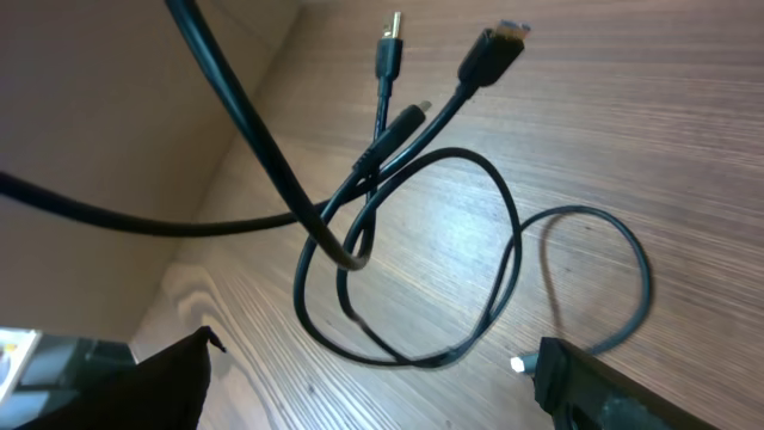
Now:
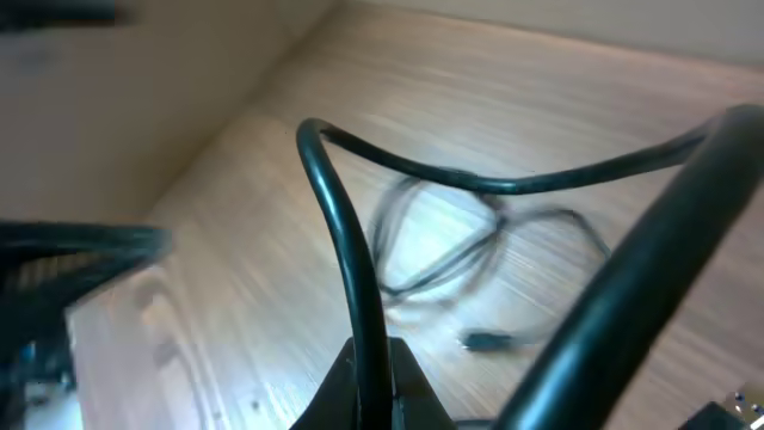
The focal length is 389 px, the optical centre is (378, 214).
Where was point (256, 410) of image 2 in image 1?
[312, 392]
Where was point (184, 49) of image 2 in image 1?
[175, 89]
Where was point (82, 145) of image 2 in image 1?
[108, 197]
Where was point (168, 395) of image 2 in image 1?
[235, 399]
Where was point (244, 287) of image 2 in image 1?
[278, 289]
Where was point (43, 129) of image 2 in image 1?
[71, 191]
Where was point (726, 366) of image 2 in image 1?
[715, 249]
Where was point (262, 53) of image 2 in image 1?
[245, 74]
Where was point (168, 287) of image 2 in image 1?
[212, 306]
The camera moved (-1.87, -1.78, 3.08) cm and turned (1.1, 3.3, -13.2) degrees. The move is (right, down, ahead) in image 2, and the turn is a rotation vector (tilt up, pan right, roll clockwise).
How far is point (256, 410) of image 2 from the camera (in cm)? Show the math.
Same point in image 1: (312, 392)
Lens distortion: small
Corrected for the turn = (312, 392) rotated by (-1.1, -3.3, 13.2) degrees = (247, 381)
Disparity in y = 381 - 410 = -29 px
Pixels from centre = 381 - 214 = 167 px
Depth = (focal length × move down - pixels from centre × move ahead) / disparity = (389 × (-1.78) - 167 × 3.08) / (-29) = (-692.42 - 514.36) / (-29) = -1206.78 / (-29) = 41.6 cm
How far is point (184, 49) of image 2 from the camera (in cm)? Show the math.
Same point in image 1: (175, 89)
Lens distortion: small
Corrected for the turn = (175, 89) rotated by (-1.1, -3.3, 13.2) degrees = (182, 47)
Disparity in x = 182 - 184 = -2 px, too small to triangulate
Estimated depth ≈ 65.1 cm
